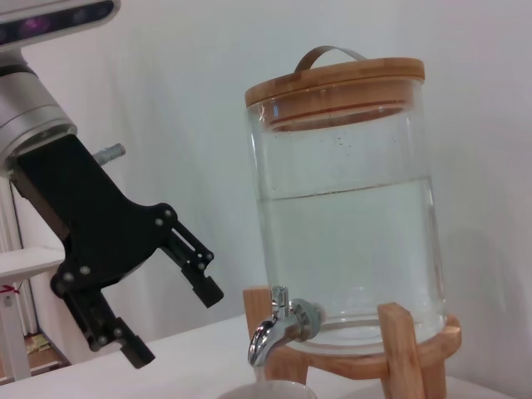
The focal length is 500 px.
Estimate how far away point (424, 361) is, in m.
0.376
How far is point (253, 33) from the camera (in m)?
0.795
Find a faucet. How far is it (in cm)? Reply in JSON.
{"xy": [296, 320], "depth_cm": 39.6}
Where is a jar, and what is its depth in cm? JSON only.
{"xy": [342, 174], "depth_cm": 38.8}
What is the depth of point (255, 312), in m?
0.487
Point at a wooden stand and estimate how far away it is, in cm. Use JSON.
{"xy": [409, 369], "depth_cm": 35.6}
